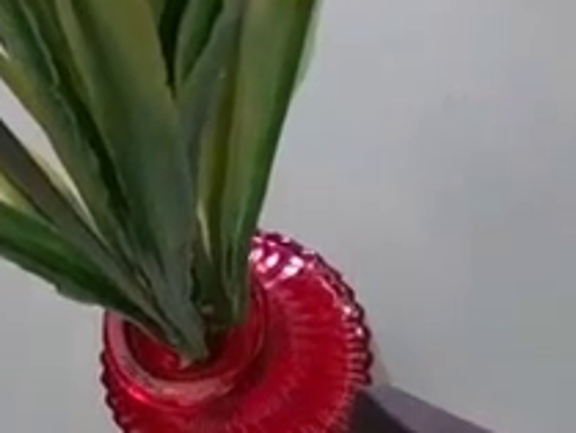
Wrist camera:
Find the depth of the spot at (155, 354). (Unit: meters) Just the number.
0.15
Find the depth of the spot at (133, 155). (Unit: meters) Just the number.
0.11
Find the depth of the spot at (64, 301). (Unit: meters) Just the number.
0.30
Find the depth of the spot at (17, 415). (Unit: meters) Just the number.
0.29
Find the depth of the spot at (387, 329). (Unit: meters) Just the number.
0.28
Find the depth of the spot at (536, 117). (Unit: meters) Just the number.
0.29
